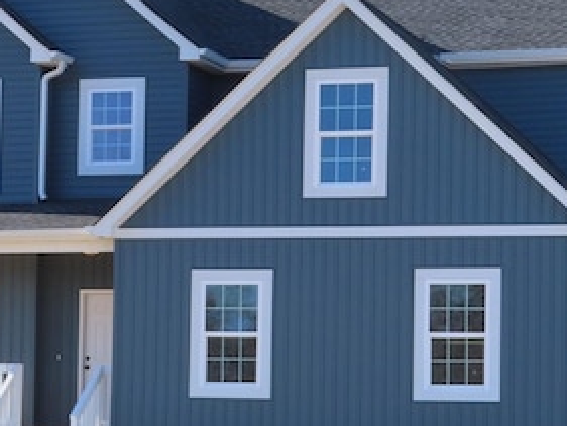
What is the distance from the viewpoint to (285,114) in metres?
25.1

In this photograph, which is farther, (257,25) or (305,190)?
(257,25)

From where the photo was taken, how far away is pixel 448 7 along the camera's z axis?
2937 cm

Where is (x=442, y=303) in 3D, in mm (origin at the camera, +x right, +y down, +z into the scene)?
(2165, 1237, 24391)

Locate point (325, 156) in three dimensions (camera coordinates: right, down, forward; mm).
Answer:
(588, -787, 25021)

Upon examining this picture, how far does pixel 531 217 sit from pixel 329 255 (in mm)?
2837

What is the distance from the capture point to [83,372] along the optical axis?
2800cm

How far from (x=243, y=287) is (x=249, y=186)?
4.68ft

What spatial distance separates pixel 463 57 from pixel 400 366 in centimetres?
556

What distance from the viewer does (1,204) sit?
2802 centimetres

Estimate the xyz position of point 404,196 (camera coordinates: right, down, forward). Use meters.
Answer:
(1.65, -0.22, 24.59)

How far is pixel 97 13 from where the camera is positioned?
28.6m

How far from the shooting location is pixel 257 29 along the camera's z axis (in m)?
29.7

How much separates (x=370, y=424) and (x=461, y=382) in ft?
4.52

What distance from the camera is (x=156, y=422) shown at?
25.3 metres

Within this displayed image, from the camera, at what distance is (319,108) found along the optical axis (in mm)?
24996

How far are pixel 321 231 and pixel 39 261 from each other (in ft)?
18.6

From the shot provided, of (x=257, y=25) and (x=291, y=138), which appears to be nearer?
(x=291, y=138)

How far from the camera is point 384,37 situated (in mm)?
24600

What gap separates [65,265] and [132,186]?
183 cm
